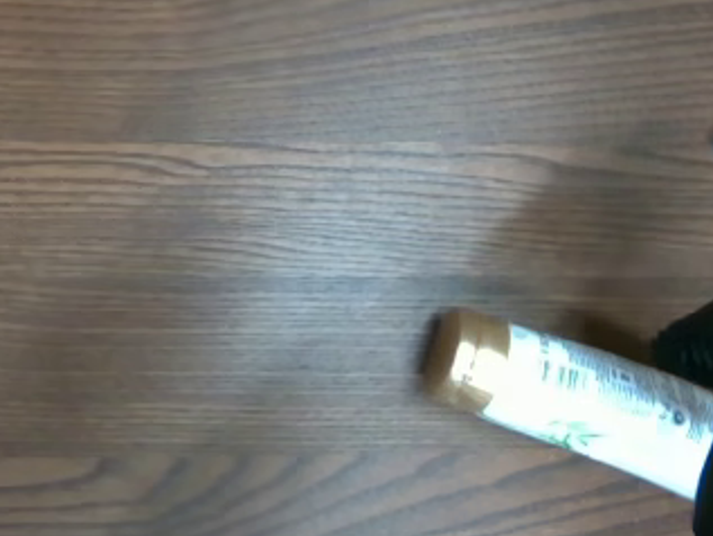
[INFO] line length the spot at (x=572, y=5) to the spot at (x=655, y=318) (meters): 0.184
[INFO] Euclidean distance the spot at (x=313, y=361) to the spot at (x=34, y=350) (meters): 0.144
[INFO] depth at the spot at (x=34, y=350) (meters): 0.367
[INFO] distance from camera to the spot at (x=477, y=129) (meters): 0.410
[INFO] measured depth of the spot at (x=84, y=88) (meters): 0.378
